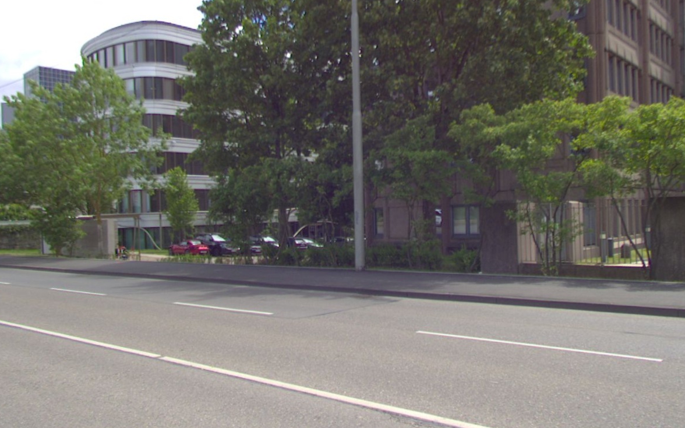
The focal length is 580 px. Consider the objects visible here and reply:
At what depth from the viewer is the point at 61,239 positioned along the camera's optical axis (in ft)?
109

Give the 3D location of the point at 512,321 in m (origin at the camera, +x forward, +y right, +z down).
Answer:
(9.23, 2.69, 1.64)

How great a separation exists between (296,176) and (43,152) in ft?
73.7

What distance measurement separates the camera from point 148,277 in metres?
18.7

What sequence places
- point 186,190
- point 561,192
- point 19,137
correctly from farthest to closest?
point 186,190
point 19,137
point 561,192

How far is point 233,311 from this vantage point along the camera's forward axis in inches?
429

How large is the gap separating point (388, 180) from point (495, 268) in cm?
411

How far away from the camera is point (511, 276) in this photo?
14038mm

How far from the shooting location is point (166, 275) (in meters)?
18.7

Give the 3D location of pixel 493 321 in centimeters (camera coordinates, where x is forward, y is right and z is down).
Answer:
(919, 236, 164)

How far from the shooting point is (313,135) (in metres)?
21.8

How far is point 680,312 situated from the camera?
9172 mm

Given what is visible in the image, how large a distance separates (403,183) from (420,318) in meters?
7.62

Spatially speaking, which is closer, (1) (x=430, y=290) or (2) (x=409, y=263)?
(1) (x=430, y=290)

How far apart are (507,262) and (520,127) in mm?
4590

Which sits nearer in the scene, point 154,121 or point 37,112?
point 37,112

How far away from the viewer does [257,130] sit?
921 inches

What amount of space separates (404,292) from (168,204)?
125ft

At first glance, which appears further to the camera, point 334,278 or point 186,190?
point 186,190

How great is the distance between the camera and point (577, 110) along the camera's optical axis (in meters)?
14.1

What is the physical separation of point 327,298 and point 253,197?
8.82 metres

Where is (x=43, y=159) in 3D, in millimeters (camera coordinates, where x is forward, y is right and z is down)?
(29392, -15308, -2711)

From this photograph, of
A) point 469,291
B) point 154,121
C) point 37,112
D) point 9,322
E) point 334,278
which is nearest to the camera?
point 9,322
